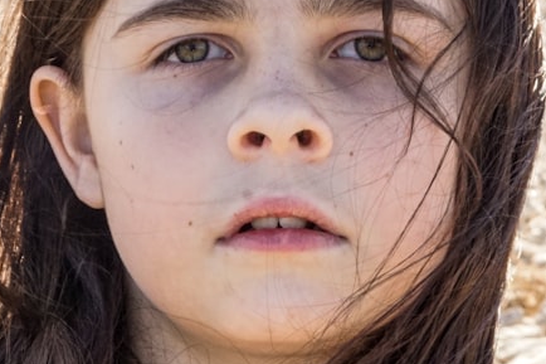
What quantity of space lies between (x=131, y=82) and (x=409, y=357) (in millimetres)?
422

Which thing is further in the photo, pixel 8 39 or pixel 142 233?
pixel 8 39

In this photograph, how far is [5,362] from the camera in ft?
6.24

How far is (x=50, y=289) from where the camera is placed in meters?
1.91

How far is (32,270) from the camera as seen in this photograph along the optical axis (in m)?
1.94

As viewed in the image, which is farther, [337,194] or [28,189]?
[28,189]

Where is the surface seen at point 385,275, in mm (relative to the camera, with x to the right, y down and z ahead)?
(109, 90, 1653)

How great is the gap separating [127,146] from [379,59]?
0.27 m

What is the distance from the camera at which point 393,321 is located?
1.78 metres

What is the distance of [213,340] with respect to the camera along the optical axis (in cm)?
174

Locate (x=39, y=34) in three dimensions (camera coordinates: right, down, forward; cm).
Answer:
(-26, -17, 189)

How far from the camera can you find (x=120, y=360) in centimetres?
186

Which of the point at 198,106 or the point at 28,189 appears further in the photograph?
the point at 28,189

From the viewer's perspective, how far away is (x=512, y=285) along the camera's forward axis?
3.74m

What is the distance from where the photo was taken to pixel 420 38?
1.70m

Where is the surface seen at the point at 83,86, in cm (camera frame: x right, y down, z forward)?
(-21, -10, 183)

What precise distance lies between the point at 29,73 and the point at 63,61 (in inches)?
3.4

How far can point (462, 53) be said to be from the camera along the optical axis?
5.74 ft

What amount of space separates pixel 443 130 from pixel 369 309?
19 cm

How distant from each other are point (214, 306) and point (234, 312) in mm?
27

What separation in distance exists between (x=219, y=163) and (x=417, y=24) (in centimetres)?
25
